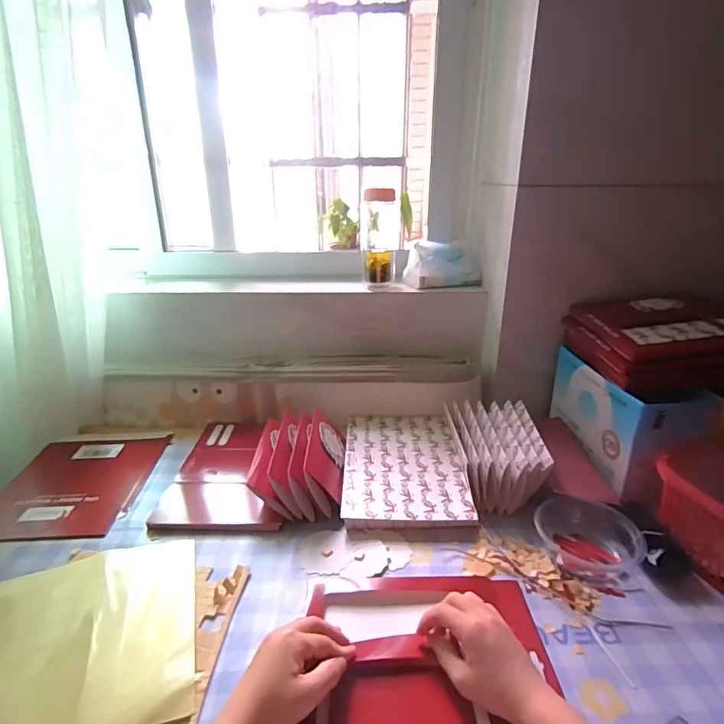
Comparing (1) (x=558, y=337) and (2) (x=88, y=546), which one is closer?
(2) (x=88, y=546)

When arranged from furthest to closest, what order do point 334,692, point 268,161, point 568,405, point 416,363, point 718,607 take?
point 268,161
point 416,363
point 568,405
point 718,607
point 334,692

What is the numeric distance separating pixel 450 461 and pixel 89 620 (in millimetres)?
487

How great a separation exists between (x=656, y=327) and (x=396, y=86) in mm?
836

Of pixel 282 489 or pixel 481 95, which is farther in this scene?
pixel 481 95

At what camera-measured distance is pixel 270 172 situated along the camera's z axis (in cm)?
117.5

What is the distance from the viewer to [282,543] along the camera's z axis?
582mm

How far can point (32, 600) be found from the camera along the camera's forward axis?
19.73 inches

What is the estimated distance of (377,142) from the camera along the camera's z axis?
1.175 metres

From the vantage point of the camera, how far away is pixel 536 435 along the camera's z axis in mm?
669

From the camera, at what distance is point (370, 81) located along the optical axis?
1.124m

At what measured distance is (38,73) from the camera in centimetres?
64.0

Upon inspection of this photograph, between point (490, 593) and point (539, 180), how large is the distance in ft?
1.935

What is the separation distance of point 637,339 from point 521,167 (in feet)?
0.984

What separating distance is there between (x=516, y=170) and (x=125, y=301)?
683mm

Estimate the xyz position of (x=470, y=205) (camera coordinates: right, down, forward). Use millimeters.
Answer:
(217, -314, 931)

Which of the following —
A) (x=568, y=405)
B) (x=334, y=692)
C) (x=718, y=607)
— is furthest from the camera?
(x=568, y=405)

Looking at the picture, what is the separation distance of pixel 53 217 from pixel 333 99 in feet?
2.407

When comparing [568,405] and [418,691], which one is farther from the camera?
[568,405]

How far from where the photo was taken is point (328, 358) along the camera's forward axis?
0.871 metres

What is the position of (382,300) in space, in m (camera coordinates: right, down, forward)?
(0.056, -0.169, 1.273)

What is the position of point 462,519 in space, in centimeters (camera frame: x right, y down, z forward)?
(12.9, 20.2, 59.7)

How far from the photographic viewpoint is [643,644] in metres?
0.457
